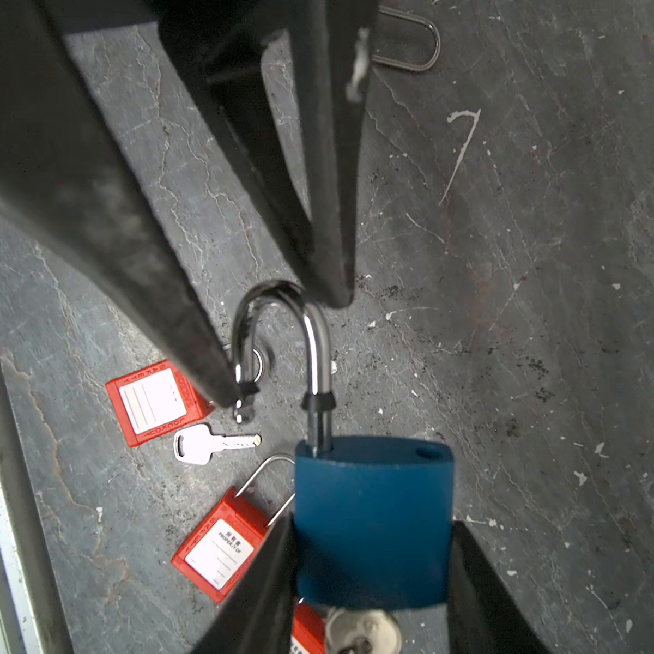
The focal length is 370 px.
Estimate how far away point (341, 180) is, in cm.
7.9
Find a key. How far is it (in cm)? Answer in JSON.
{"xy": [198, 443], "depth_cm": 23.5}
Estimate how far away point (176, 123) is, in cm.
23.3
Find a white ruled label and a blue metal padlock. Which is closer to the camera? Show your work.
White ruled label: at (216, 557), depth ~ 21.8 cm
Blue metal padlock: at (373, 484), depth ~ 8.0 cm
Compare the depths: 8.0 < 21.8
Closer: blue metal padlock
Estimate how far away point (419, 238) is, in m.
0.253
